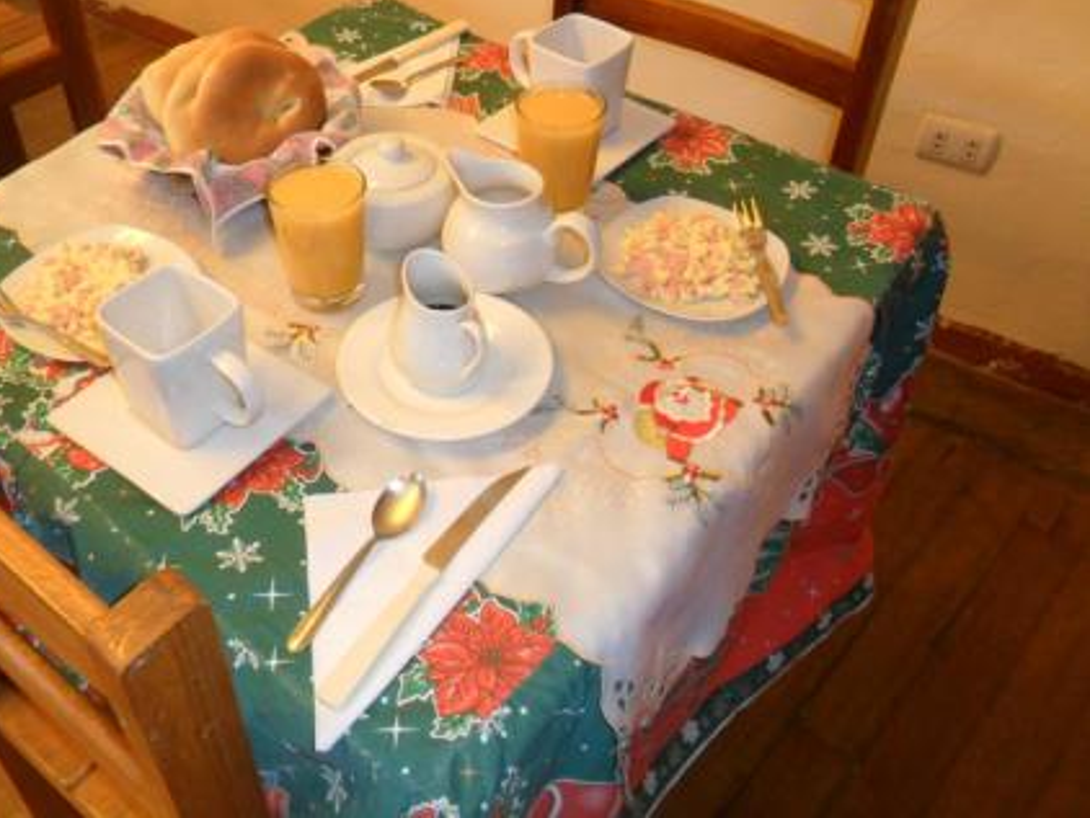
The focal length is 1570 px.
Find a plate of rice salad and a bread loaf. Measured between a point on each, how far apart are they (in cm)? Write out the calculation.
Plate of rice salad: at (83, 282), depth ≈ 108.9 cm
Bread loaf: at (233, 94), depth ≈ 115.9 cm
Offset in the image plane ≈ 17.0 cm
Depth offset = 115.9 - 108.9 = 7.0 cm
Distance = √(offset in the image plane² + depth offset²) = √(17.0² + 7.0²) = 18.4 cm
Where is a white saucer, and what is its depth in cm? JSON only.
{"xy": [202, 460], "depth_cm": 98.8}
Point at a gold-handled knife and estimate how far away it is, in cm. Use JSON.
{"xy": [411, 592], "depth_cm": 91.9}
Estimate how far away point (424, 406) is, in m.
1.018
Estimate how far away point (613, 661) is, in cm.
91.3
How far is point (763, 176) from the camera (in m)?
1.220
